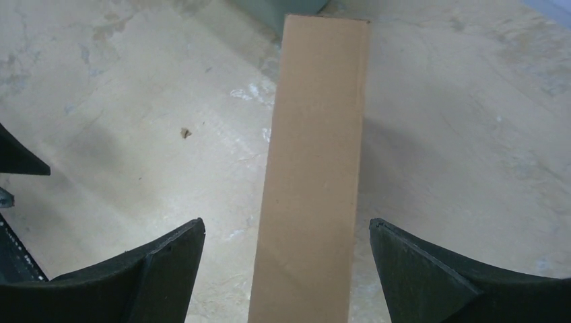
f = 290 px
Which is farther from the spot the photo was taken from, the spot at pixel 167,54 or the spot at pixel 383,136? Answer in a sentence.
Checking the spot at pixel 167,54 against the spot at pixel 383,136, the farther from the camera turns out to be the spot at pixel 167,54.
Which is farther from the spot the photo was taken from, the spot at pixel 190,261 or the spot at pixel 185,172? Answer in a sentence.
Checking the spot at pixel 190,261 against the spot at pixel 185,172, the farther from the camera turns out to be the spot at pixel 185,172.
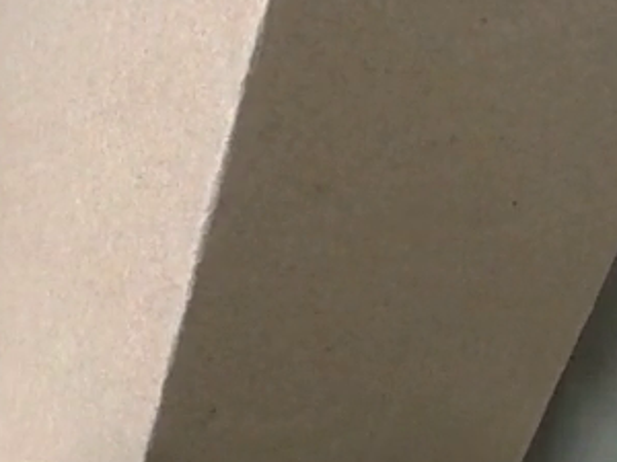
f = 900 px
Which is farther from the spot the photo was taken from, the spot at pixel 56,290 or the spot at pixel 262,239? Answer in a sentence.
Checking the spot at pixel 56,290 against the spot at pixel 262,239, the farther from the camera turns out to be the spot at pixel 56,290.
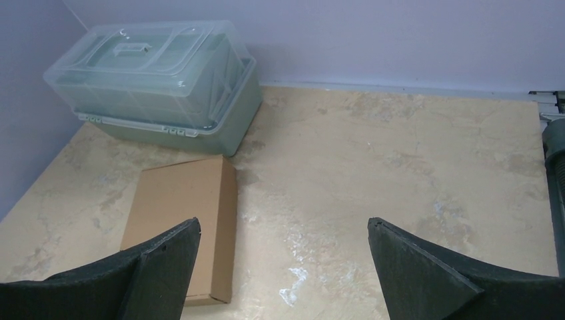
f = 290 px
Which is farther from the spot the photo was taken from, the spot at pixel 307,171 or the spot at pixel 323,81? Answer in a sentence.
Checking the spot at pixel 307,171 against the spot at pixel 323,81, the farther from the camera turns out to be the spot at pixel 323,81.
